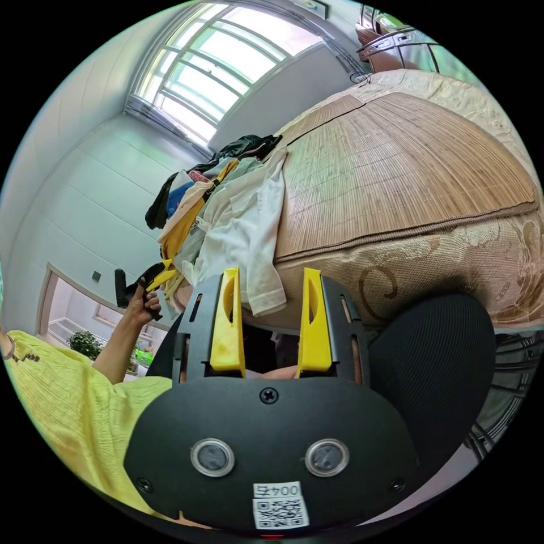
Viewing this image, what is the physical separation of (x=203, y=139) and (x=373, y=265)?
3.113 metres

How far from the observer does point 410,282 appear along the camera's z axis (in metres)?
0.134

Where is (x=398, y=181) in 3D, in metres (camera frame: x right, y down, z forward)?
(0.187, -0.139, 0.161)

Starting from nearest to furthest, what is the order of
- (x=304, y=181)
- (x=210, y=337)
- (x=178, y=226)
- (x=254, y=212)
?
(x=210, y=337)
(x=304, y=181)
(x=254, y=212)
(x=178, y=226)

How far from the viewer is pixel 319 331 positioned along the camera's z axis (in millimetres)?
72

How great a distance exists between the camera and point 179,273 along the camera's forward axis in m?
0.777

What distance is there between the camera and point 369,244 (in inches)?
6.61

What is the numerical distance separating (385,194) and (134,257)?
7.730 ft

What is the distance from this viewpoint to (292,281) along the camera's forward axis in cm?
25.3

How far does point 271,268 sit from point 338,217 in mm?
138

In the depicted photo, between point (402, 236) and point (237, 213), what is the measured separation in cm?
54.5

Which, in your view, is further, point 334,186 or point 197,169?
point 197,169

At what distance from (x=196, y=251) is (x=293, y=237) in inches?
22.75

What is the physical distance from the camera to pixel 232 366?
5.9cm

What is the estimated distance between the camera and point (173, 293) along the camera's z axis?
0.863 meters

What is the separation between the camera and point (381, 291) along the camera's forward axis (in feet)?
0.532

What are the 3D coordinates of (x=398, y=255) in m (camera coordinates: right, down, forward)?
(0.140, -0.022, 0.141)

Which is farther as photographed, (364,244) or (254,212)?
(254,212)

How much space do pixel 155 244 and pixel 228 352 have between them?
2.310 m

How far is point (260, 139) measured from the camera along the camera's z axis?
2.888 feet

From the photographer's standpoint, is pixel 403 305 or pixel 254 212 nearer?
pixel 403 305

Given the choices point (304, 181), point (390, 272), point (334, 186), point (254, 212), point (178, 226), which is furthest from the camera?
point (178, 226)

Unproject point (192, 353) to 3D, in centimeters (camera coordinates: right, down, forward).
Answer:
(-3.6, 3.6, 6.2)
